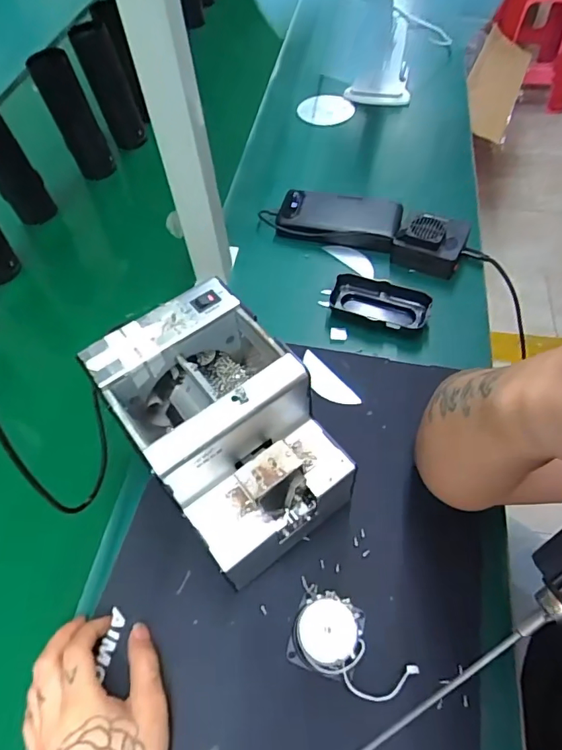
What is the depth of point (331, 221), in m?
0.615
